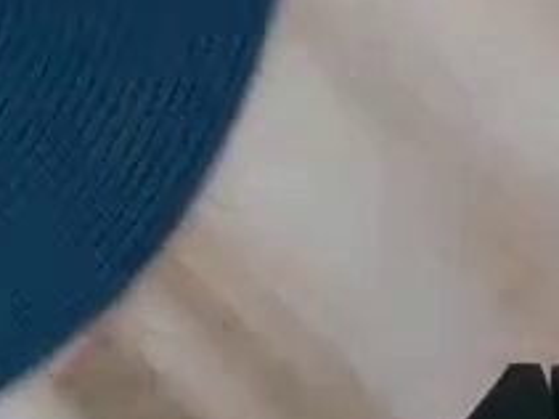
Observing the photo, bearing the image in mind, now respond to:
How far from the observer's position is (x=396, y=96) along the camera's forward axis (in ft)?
0.843

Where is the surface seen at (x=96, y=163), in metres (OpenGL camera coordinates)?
(-0.053, 0.014, -0.281)

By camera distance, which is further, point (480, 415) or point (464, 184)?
point (464, 184)

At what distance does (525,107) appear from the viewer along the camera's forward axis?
24.6cm

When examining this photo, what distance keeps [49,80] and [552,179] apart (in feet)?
0.513

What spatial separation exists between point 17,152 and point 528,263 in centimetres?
16.1

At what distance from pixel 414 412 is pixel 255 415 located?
49mm

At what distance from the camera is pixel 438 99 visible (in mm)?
253

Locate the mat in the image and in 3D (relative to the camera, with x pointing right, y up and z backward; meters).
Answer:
[133, 125], at (-0.042, 0.025, -0.278)

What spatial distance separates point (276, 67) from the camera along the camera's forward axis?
10.51 inches

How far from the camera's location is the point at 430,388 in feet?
0.829

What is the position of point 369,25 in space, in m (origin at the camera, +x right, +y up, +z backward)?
(0.028, 0.055, -0.259)

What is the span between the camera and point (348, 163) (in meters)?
0.261

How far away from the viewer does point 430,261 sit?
0.831ft

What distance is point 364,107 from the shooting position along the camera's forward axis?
0.851ft

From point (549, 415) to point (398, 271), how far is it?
0.173 m

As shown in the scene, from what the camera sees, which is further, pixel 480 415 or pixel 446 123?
pixel 446 123
